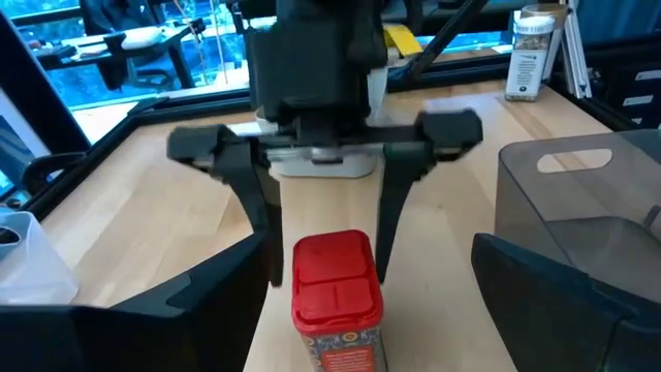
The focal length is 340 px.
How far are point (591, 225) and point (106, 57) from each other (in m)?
2.062

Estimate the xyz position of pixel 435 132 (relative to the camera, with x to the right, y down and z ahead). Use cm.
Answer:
(5.4, -3.1, 17.9)

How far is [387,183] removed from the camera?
0.626 ft

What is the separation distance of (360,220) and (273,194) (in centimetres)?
14.1

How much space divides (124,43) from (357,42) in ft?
6.530

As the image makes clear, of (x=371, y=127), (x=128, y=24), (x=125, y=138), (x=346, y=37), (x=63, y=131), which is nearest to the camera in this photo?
(x=346, y=37)

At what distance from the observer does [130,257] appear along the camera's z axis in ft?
1.091

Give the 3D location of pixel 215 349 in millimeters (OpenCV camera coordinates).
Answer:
(-25, 33, 70)

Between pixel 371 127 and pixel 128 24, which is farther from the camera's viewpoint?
pixel 128 24

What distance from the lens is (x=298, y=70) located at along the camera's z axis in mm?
152

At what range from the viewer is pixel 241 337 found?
0.082 meters

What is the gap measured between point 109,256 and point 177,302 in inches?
13.53

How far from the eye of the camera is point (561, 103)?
0.468 metres

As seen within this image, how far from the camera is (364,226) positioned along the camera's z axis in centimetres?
32.6

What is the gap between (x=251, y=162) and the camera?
0.190m

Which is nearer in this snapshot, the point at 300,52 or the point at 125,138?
the point at 300,52

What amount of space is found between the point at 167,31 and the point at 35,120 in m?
1.138

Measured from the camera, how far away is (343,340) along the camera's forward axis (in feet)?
0.558

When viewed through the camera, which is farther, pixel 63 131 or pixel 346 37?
pixel 63 131

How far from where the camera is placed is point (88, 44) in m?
1.848

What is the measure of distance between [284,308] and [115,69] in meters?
3.082

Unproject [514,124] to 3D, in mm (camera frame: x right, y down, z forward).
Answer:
(239, -86, 439)

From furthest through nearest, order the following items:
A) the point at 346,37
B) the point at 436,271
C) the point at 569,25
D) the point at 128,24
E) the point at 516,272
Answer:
the point at 128,24 → the point at 569,25 → the point at 436,271 → the point at 346,37 → the point at 516,272
